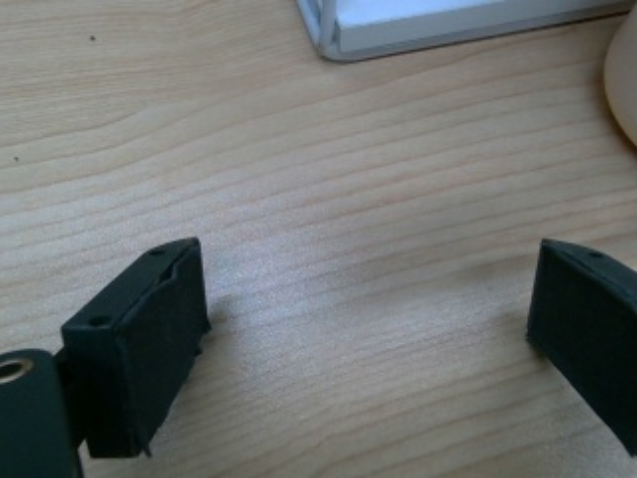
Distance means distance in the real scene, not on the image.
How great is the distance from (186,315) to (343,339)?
0.038m

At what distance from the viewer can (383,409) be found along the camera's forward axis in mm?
95

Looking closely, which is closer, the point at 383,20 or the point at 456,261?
the point at 456,261

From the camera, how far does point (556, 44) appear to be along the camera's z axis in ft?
0.493

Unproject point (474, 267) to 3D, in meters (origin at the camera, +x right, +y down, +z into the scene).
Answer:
(0.040, 0.007, 0.111)

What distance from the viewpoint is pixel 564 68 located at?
14.5 centimetres

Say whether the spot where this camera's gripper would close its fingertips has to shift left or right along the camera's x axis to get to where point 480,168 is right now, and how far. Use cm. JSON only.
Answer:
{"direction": "right", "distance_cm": 3.6}

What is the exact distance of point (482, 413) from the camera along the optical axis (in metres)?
0.094

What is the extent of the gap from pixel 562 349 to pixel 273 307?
63mm

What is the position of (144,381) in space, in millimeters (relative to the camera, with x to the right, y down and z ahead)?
(-27, 22, 67)

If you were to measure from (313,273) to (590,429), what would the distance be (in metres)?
0.071

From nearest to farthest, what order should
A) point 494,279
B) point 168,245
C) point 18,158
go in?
point 168,245
point 494,279
point 18,158

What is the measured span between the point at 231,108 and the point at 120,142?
3.5cm

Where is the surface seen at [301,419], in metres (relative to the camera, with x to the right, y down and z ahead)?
(-0.004, 0.039, 0.094)

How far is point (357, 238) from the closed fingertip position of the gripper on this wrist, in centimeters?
0.8

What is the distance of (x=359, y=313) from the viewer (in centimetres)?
10.6

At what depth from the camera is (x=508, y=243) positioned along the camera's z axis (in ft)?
0.373

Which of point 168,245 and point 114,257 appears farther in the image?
point 114,257

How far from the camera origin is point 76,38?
0.155 m

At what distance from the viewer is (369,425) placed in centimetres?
9.4

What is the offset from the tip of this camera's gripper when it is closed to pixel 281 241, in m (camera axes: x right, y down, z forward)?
(-0.021, -0.007, 0.002)

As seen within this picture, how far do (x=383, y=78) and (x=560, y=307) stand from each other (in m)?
0.094

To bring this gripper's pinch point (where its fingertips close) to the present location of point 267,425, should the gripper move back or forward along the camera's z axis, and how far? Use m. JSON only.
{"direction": "back", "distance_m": 0.019}

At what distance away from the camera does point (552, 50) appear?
0.149 metres

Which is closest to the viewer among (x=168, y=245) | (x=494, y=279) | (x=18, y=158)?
(x=168, y=245)

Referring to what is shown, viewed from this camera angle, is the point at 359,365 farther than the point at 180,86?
No

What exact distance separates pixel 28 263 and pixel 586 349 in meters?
0.129
